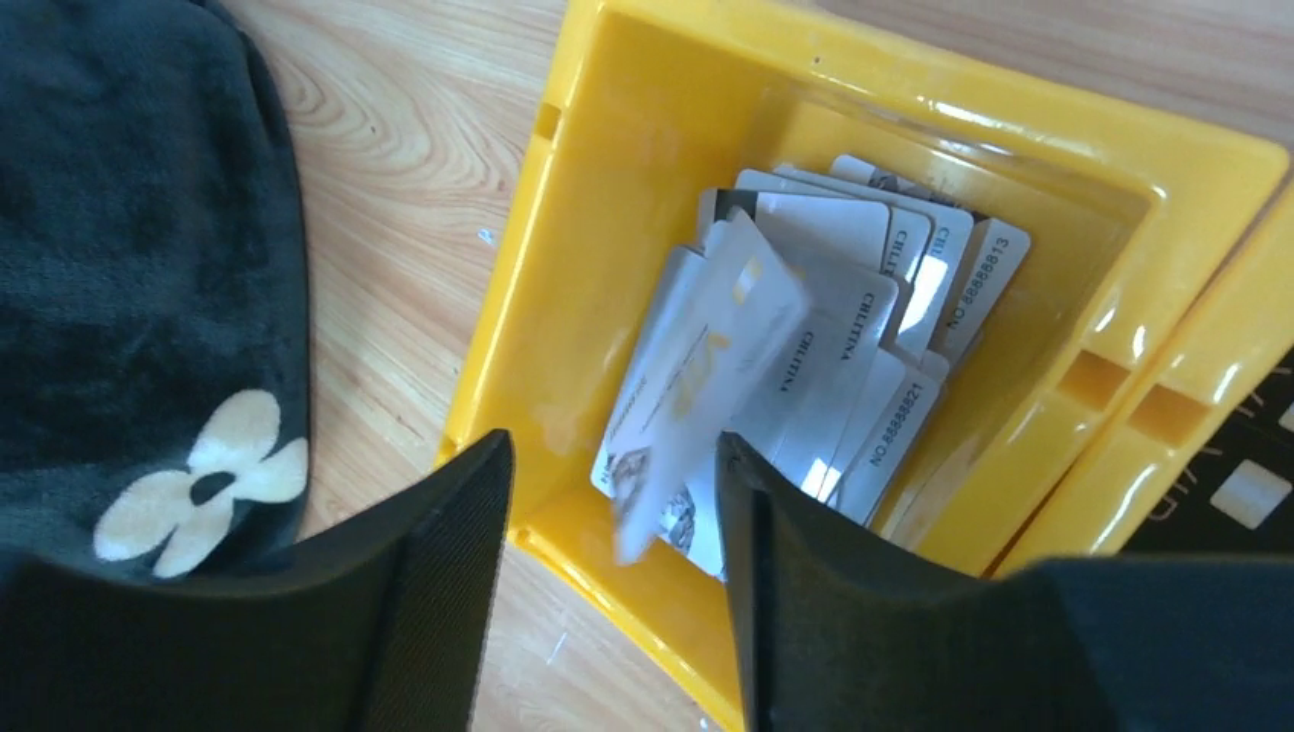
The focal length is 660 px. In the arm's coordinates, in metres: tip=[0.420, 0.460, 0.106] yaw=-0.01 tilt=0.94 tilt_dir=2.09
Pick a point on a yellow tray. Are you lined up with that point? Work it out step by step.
Yellow tray: pixel (1233, 339)
Spot straight below the gripper: (714, 418)
Gap right in the image ≈ 0.104 m
Gap up in the image ≈ 0.029 m
Image right, in the arm's axes = (cos(yaw), sin(yaw)) = (cos(-0.01), sin(-0.01)) = (1.000, -0.010)
Image up, in the arm's axes = (-sin(yaw), cos(yaw)) = (0.010, 1.000)
Move = gap right × image right + gap up × image up = 0.104 × (1.000, -0.010) + 0.029 × (0.010, 1.000) = (0.104, 0.028) m
Target = tip + move = (0.420, 0.460) + (0.104, 0.028) = (0.524, 0.488) m
Distance to move = √(0.104² + 0.028²) = 0.108 m
Lined up (within 0.02 m)? 0.108 ≥ 0.02, so no
